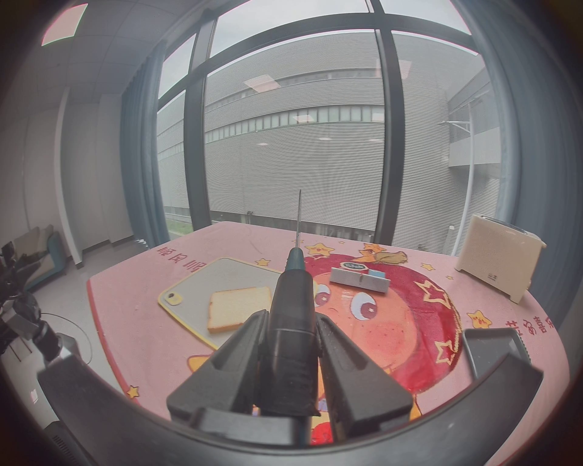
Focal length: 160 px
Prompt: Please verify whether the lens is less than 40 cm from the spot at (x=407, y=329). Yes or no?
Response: Yes.

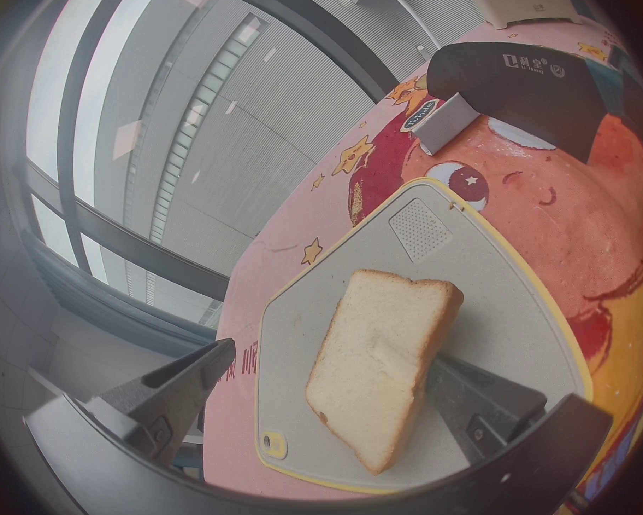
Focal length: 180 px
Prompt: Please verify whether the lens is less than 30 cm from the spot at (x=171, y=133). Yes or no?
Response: No.

